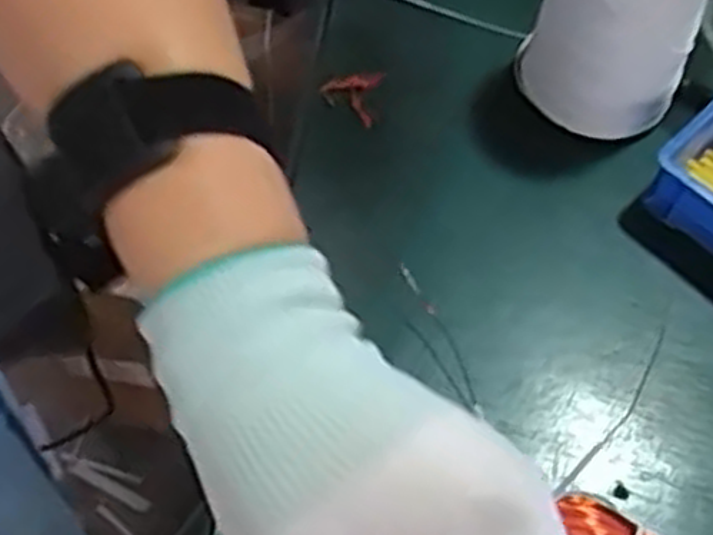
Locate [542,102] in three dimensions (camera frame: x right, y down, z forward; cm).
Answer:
(12.7, -11.3, 68.8)

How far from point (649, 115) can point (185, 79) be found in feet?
1.446

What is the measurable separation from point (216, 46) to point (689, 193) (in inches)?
15.21

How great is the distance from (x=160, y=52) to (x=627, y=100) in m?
0.410

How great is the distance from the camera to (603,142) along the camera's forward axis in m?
0.670

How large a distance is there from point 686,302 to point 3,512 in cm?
42.6

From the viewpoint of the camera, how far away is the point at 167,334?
27.8 centimetres

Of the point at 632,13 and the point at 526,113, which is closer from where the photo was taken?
the point at 632,13

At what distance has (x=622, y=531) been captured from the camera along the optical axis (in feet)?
1.249

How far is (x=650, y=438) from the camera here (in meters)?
0.594

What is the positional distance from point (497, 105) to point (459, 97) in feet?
0.094

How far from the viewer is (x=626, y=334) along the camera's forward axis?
61.9cm

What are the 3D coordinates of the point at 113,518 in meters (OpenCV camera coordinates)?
(-0.300, 0.310, 1.312)

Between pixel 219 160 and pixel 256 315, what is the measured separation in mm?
49

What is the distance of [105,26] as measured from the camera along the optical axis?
0.301 metres

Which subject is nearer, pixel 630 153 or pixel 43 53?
pixel 43 53

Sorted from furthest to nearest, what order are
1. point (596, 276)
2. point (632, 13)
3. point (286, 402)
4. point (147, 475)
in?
point (147, 475)
point (596, 276)
point (632, 13)
point (286, 402)

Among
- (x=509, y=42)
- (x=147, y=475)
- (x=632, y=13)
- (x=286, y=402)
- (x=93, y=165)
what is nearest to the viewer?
(x=286, y=402)

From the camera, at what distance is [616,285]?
63.7 centimetres

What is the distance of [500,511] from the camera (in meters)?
0.246

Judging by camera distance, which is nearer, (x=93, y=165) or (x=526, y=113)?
(x=93, y=165)

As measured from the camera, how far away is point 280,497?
254mm

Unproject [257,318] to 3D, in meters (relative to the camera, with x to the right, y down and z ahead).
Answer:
(-0.025, 0.013, 0.269)
